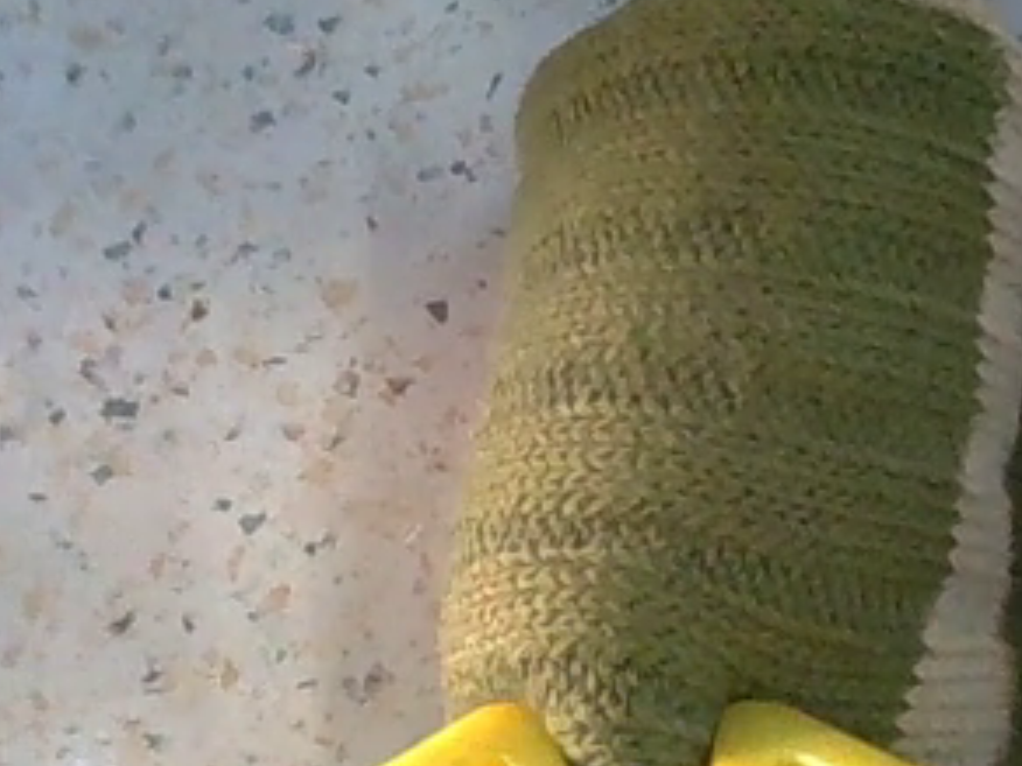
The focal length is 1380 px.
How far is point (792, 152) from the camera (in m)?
0.101
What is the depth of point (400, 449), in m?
0.139
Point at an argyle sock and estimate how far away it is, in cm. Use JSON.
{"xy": [736, 491], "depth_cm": 9.2}
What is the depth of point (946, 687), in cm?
9.6
